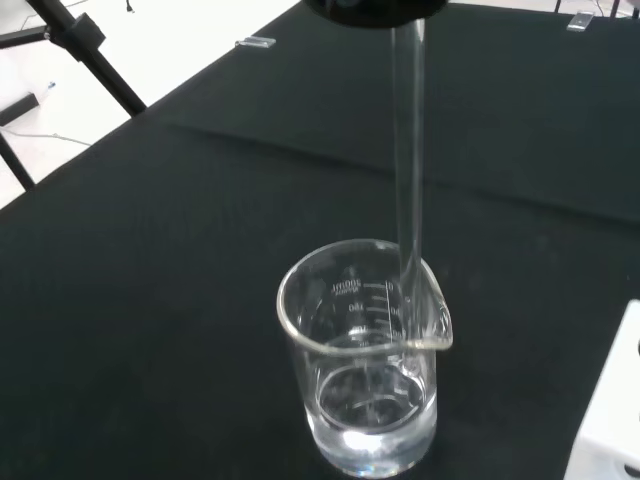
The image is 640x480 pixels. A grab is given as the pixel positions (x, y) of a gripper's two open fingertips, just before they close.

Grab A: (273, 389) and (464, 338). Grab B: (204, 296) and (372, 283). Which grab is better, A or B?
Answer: A

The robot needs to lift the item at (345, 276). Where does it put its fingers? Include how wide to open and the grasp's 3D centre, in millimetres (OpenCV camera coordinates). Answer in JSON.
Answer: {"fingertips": [[264, 349], [464, 325]], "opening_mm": 89, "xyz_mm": [18, 43, 270]}

